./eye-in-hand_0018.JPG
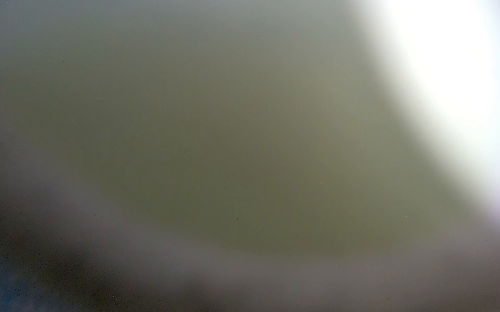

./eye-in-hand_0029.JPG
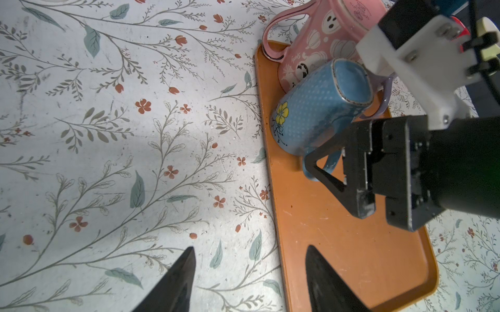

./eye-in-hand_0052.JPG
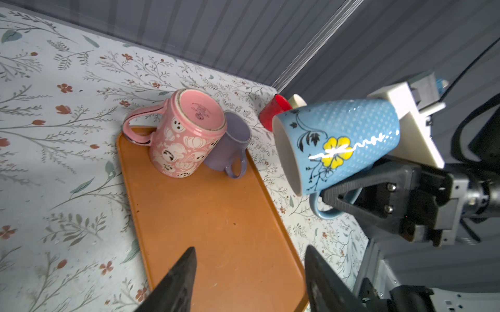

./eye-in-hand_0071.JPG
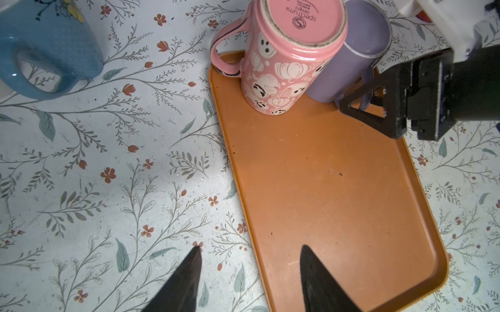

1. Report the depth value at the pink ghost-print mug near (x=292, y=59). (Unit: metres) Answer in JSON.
{"answer_m": 0.14}
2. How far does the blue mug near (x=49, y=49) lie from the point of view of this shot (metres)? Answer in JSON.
{"answer_m": 0.17}
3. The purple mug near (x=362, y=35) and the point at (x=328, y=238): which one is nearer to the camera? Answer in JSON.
{"answer": "purple mug near (x=362, y=35)"}
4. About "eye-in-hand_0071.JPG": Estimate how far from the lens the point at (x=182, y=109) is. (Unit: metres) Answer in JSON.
{"answer_m": 0.24}
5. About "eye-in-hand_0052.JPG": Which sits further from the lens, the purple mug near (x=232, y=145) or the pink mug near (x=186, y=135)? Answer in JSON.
{"answer": "purple mug"}
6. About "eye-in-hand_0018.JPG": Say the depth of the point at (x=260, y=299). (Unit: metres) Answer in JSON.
{"answer_m": 0.06}
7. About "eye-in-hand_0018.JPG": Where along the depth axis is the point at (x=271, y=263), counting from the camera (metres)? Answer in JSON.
{"answer_m": 0.06}
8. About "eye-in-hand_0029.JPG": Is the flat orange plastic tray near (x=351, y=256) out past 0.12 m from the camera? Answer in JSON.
{"answer": true}
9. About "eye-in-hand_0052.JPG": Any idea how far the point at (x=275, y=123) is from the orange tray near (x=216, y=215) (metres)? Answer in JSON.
{"answer_m": 0.21}
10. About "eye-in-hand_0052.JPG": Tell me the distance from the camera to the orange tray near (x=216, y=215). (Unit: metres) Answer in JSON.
{"answer_m": 0.31}
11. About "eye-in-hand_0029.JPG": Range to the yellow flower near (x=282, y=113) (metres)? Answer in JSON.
{"answer_m": 0.22}
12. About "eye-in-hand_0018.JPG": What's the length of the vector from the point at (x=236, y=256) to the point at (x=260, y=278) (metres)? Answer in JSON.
{"answer_m": 0.01}
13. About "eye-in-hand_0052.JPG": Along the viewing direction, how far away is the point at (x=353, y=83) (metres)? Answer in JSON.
{"answer_m": 0.66}
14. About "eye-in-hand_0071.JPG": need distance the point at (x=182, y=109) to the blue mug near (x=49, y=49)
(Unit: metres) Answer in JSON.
{"answer_m": 0.13}
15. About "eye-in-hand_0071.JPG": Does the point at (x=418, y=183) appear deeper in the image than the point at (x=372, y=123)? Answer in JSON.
{"answer": true}
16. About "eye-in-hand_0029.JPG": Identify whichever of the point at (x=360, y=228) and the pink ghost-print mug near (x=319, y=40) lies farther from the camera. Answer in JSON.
{"answer": "point at (x=360, y=228)"}
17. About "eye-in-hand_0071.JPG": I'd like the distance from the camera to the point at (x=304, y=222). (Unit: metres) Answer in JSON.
{"answer_m": 0.24}
